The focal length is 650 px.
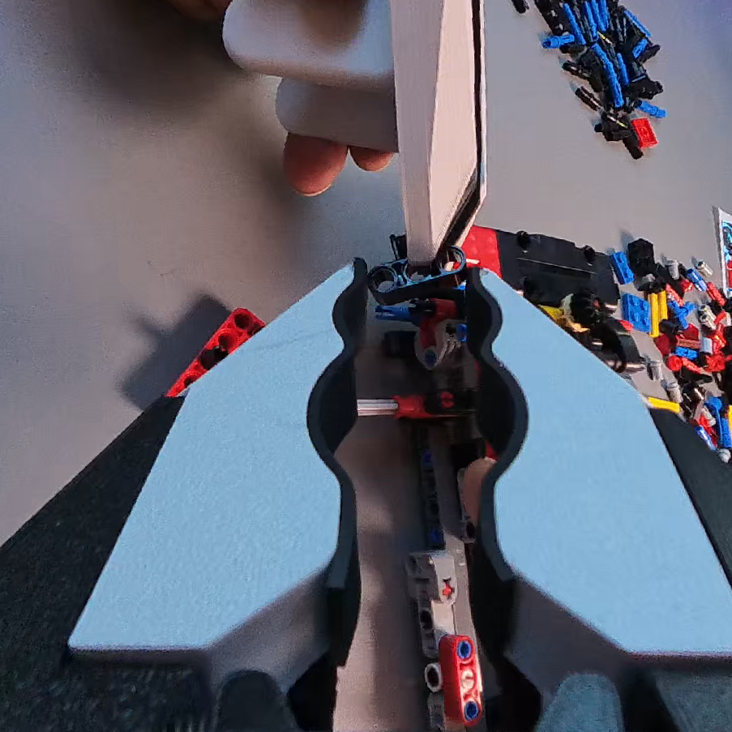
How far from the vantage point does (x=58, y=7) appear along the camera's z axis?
19.5 centimetres

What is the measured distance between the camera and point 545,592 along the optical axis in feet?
0.22

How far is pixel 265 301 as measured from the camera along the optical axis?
0.21 metres

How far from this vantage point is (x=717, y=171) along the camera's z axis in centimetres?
39.5

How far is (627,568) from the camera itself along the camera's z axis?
70 millimetres

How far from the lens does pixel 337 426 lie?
0.348 feet

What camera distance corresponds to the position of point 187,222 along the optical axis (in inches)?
7.91
